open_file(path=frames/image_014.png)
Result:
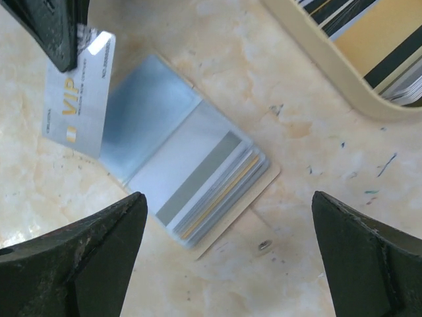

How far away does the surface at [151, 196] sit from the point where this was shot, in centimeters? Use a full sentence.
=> The surface at [151, 196] has a depth from the camera of 22 cm.
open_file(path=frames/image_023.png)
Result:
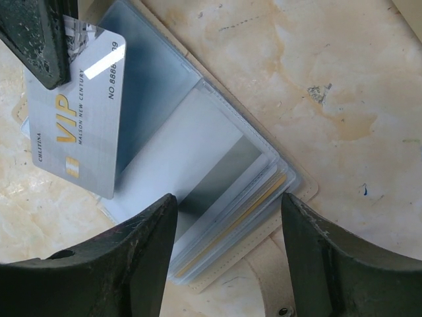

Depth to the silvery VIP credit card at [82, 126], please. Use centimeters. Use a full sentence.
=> The depth of the silvery VIP credit card at [82, 126] is 14 cm.
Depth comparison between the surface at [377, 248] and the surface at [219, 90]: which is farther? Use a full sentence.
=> Of the two, the surface at [377, 248] and the surface at [219, 90], the farther is the surface at [219, 90].
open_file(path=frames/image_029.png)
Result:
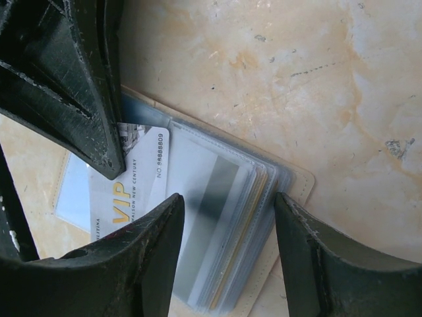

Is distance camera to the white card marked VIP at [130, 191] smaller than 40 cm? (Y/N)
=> Y
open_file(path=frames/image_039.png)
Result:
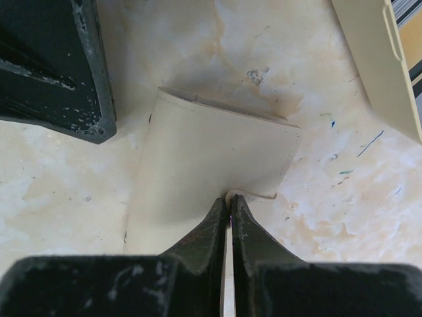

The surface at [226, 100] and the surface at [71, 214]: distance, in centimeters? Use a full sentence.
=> The vector from the surface at [226, 100] to the surface at [71, 214] has a length of 11 cm.
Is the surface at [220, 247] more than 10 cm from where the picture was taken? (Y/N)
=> N
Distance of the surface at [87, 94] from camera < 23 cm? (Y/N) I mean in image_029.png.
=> Y
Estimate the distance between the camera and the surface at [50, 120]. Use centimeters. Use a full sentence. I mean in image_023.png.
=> Relative to the camera, the surface at [50, 120] sits at a depth of 15 cm.
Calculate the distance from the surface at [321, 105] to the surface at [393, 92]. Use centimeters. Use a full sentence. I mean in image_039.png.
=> The surface at [321, 105] and the surface at [393, 92] sit about 4 cm from each other.
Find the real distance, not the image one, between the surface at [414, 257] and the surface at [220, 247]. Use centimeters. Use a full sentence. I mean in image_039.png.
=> As the crow flies, the surface at [414, 257] to the surface at [220, 247] is 31 cm.
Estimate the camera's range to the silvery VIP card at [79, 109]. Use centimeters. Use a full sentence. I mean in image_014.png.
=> Along the camera's viewing axis, the silvery VIP card at [79, 109] is 21 cm out.
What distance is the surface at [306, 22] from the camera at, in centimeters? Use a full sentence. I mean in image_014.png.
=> The distance between the lens and the surface at [306, 22] is 21 cm.
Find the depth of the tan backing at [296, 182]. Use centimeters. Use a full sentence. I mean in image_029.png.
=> Relative to the camera, the tan backing at [296, 182] sits at a depth of 15 cm.
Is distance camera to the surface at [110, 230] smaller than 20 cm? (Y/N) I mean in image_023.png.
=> Y
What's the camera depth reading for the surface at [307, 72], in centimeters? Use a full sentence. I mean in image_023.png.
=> The surface at [307, 72] appears at a camera distance of 14 cm.
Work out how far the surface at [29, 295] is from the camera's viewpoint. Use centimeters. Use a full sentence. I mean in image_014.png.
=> The camera sees the surface at [29, 295] at a depth of 7 cm.
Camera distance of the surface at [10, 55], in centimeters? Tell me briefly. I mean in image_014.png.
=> The depth of the surface at [10, 55] is 27 cm.
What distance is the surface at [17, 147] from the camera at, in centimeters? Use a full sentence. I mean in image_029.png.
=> From where the picture was taken, the surface at [17, 147] is about 23 cm away.
